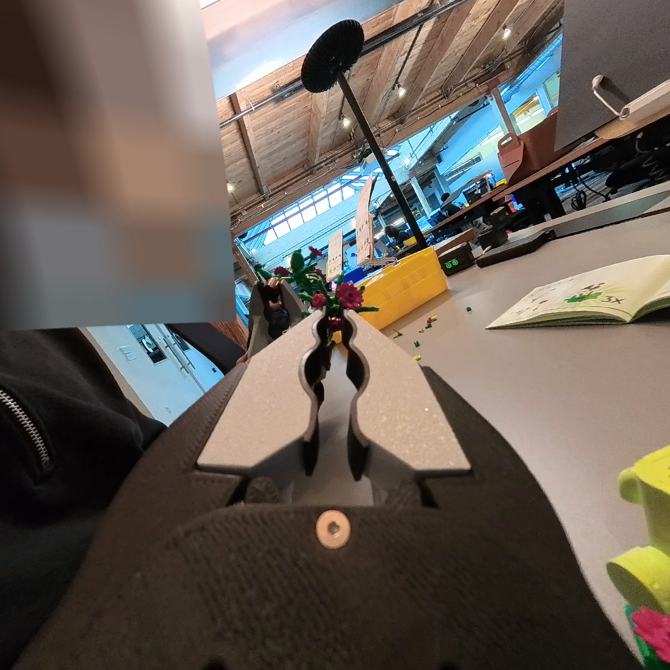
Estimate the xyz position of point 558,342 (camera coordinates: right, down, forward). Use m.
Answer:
(0.197, 0.006, 0.248)

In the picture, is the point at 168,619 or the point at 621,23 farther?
the point at 621,23

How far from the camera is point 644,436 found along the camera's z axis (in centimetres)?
14.1

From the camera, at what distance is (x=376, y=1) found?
2172mm

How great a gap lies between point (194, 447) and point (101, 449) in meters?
0.256

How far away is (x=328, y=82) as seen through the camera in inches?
67.51

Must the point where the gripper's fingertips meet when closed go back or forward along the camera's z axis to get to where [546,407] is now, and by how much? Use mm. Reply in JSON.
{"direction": "forward", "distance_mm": 38}

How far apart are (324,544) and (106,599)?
0.116 feet

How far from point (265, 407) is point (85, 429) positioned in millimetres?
258

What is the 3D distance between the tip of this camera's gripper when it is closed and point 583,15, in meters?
0.569

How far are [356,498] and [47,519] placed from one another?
0.689 ft

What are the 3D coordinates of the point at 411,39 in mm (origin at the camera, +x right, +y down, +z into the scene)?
(1163, -4465, 4249)

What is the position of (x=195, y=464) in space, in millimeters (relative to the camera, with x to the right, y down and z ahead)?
(-32, 30, 64)

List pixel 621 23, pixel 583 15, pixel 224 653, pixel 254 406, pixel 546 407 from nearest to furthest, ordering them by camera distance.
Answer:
pixel 224 653 < pixel 254 406 < pixel 546 407 < pixel 621 23 < pixel 583 15

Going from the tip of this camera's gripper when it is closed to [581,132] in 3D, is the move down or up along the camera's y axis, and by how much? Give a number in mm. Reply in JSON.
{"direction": "up", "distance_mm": 270}

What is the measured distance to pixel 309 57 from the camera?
149.6 cm

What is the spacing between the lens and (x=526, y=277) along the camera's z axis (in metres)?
0.436

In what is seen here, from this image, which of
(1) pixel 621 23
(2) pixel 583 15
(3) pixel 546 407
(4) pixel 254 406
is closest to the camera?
(4) pixel 254 406

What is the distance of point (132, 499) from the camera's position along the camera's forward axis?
2.27 inches

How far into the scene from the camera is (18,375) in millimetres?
224

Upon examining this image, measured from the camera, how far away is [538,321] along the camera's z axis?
285 mm

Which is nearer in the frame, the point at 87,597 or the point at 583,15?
the point at 87,597

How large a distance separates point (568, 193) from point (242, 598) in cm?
343.6

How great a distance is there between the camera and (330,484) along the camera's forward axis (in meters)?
0.240

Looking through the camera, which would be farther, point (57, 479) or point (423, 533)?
point (57, 479)

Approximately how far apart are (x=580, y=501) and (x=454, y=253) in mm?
694

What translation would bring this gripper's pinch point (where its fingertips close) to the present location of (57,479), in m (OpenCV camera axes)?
(-0.204, 0.121, 0.053)
